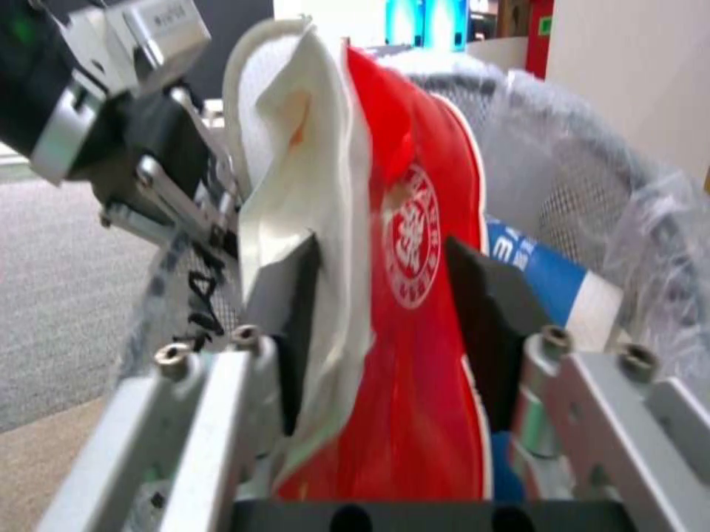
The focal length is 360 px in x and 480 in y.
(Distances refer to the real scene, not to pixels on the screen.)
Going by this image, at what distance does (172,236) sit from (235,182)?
4.8cm

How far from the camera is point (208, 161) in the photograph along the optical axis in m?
0.215

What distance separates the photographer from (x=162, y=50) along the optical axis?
0.194m

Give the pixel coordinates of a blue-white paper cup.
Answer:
[547, 273]

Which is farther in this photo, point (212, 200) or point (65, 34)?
point (212, 200)

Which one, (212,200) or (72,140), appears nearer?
(72,140)

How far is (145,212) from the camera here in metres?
0.207

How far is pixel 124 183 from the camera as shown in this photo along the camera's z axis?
19.7cm

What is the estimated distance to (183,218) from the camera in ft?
0.660

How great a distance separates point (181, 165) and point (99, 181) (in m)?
0.046

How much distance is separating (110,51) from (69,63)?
1.9 cm

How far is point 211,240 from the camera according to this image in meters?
0.221

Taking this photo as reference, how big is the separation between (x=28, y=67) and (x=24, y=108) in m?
0.014

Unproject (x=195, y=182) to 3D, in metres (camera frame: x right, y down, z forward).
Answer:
(-0.092, -0.036, 0.206)

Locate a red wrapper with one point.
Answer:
(421, 243)

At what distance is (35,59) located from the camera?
157mm

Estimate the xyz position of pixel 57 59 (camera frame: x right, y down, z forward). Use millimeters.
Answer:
(-134, -69, 161)

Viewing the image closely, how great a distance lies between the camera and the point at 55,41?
16.1cm
